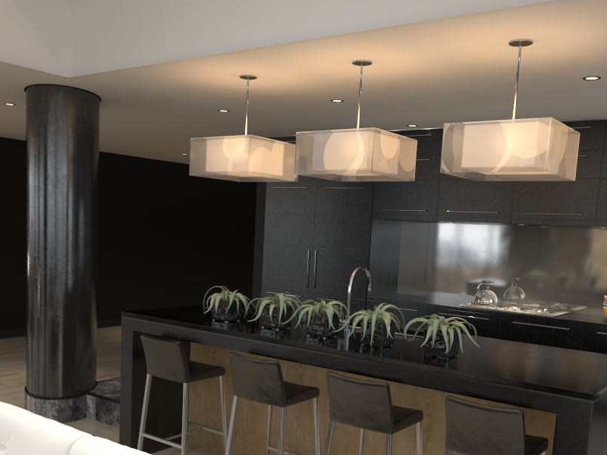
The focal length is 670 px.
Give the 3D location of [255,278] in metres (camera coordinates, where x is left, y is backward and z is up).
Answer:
(0.58, -7.98, -0.61)

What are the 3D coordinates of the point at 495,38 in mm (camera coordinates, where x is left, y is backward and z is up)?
(-985, -3672, 965)

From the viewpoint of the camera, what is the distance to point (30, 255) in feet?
17.8

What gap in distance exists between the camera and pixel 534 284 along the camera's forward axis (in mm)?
6784

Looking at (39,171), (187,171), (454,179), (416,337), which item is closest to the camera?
(416,337)

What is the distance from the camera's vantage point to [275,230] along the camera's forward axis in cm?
780

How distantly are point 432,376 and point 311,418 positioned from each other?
1.36m

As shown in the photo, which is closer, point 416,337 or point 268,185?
point 416,337

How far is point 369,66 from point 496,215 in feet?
8.39

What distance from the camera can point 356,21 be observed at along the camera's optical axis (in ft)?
12.0

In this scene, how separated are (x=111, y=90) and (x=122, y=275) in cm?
572

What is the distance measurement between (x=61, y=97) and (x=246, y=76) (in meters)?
1.62

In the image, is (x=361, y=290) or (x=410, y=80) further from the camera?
(x=361, y=290)

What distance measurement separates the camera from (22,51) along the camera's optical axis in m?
4.75

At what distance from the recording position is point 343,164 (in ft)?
13.1

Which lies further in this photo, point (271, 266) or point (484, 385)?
point (271, 266)

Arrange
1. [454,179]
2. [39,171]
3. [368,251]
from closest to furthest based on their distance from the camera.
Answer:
[39,171]
[454,179]
[368,251]

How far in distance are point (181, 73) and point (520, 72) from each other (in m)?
2.22

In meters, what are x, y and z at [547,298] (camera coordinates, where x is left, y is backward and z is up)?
(-2.41, -6.71, -0.71)

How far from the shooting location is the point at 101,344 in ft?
29.4

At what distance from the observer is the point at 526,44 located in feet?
12.2

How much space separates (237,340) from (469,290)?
3.80 meters

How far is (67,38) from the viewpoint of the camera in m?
5.05
